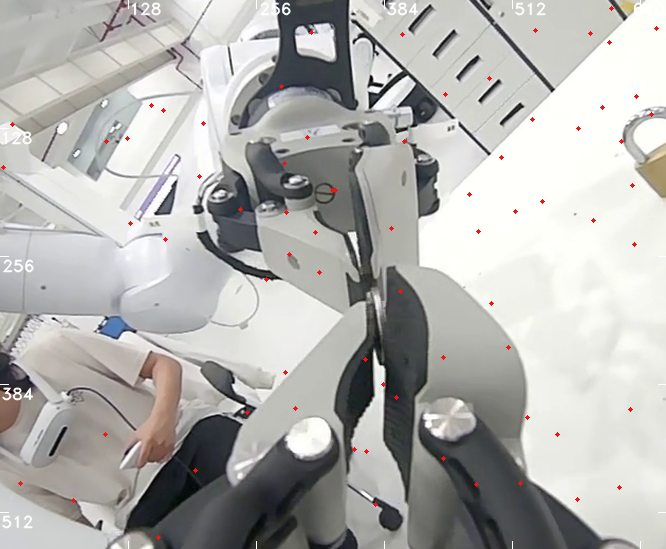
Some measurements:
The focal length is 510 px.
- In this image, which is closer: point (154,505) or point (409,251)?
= point (409,251)
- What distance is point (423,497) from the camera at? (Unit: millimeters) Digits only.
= 85
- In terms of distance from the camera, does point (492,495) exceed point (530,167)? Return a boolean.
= false
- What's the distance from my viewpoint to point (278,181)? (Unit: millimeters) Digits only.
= 184
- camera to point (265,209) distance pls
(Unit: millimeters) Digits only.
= 182
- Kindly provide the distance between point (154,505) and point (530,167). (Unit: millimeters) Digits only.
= 1231
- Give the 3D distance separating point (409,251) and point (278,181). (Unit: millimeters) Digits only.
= 55
